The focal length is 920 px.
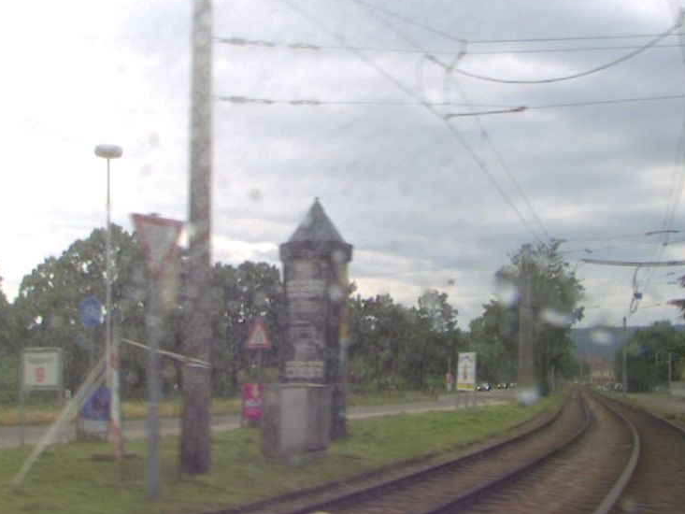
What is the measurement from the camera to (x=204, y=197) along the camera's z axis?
535 inches

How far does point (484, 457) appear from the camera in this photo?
20.7 m

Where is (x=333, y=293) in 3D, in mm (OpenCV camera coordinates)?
(-228, 807, 20674)

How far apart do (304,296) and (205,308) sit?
7325 mm

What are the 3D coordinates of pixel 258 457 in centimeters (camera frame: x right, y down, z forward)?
(-147, 333, 1554)

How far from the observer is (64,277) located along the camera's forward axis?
6698 centimetres

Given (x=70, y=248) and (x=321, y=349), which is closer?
(x=321, y=349)

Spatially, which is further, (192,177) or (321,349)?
(321,349)

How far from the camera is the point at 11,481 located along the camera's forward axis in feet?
36.6

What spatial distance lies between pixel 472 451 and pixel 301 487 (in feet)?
33.4

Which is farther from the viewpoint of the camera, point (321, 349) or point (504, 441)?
point (504, 441)

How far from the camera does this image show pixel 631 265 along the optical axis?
2009 inches

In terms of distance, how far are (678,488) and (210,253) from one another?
8.36m

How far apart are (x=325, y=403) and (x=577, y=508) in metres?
5.33

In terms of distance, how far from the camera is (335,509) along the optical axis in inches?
468

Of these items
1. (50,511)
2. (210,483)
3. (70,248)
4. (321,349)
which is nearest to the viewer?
(50,511)

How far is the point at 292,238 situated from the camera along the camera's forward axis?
69.3 ft

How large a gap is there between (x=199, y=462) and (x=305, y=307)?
7833 mm

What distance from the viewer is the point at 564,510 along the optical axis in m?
12.1

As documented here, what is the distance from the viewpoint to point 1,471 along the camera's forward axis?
486 inches

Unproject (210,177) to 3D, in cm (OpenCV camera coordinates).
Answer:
(-198, -113, 1370)

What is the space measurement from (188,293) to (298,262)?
7588 mm

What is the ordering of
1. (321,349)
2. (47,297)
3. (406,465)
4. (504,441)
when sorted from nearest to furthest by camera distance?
(406,465) < (321,349) < (504,441) < (47,297)
